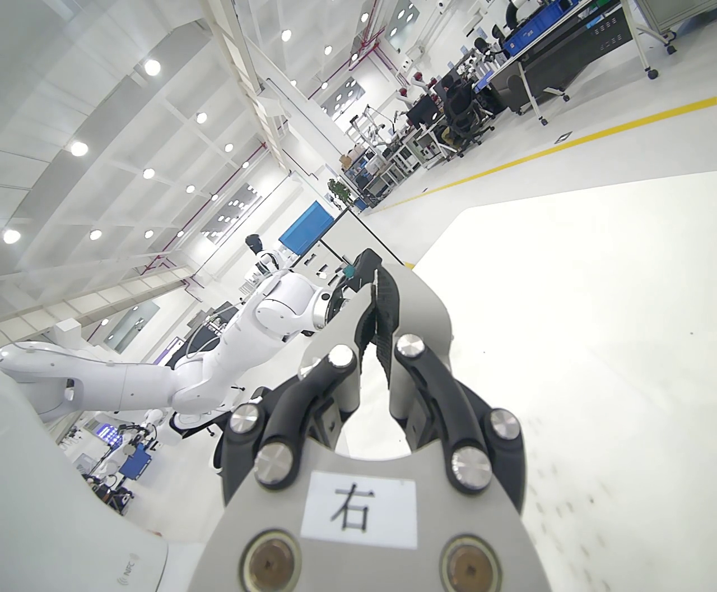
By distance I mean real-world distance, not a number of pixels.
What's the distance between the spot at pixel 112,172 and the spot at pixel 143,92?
Approximately 1205 mm.
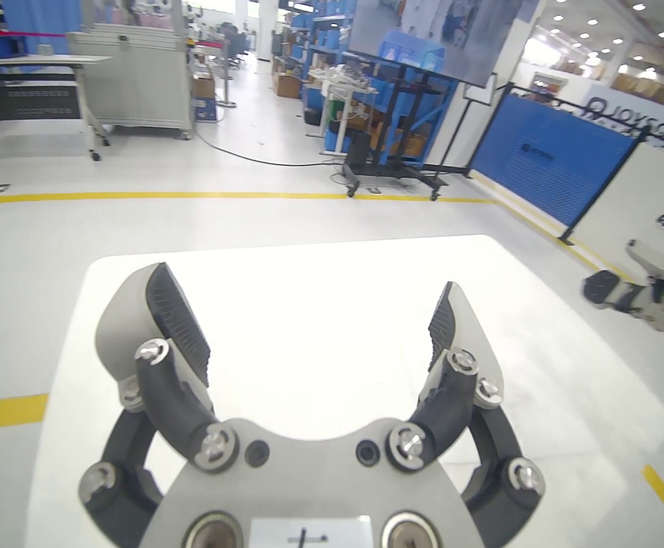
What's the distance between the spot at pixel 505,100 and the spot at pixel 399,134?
Approximately 1228 mm.
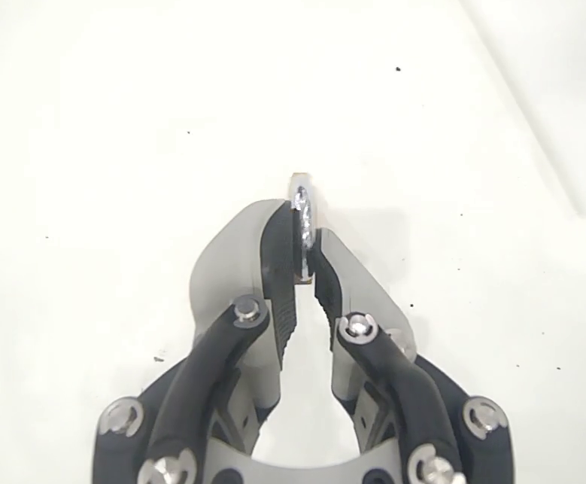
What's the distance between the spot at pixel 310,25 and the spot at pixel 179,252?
Approximately 128 mm.
